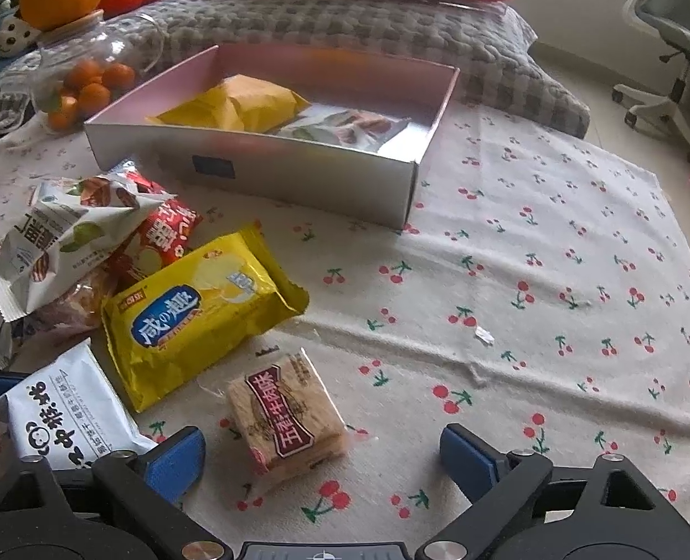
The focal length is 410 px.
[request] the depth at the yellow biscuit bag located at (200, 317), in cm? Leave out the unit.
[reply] 16.0
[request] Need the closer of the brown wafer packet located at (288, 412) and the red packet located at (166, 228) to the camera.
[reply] brown wafer packet
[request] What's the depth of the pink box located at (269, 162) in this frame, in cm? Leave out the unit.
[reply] 23.1
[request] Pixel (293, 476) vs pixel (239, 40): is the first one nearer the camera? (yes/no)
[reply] Yes.
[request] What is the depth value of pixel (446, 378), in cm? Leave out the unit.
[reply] 17.0
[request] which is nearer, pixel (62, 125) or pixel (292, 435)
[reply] pixel (292, 435)
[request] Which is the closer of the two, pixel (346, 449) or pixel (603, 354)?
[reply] pixel (346, 449)
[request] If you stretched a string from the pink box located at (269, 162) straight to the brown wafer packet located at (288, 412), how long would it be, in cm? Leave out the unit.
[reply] 15.0
